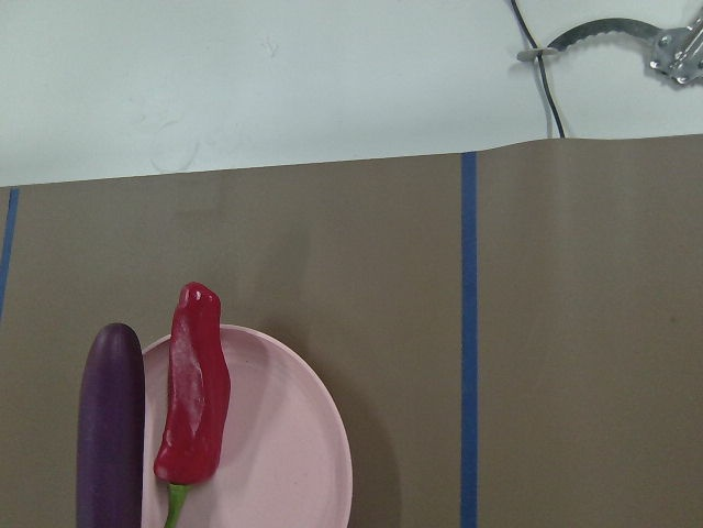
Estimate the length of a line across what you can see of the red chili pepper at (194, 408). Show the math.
Physical span ≈ 15.2 cm
Endpoints: (182, 505), (210, 291)
Span in pixels = √((210 - 182)² + (505 - 291)²) = 216 px
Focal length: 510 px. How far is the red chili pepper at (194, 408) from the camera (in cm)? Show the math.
Distance from the camera = focal length · physical span / span in pixels = 510 · 15.2 / 216 = 35.9 cm
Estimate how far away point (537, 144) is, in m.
0.344
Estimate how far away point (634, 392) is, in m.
0.306
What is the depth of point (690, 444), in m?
0.294
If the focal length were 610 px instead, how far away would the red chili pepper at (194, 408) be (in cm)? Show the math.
Distance from the camera = focal length · physical span / span in pixels = 610 · 15.2 / 216 = 42.9 cm
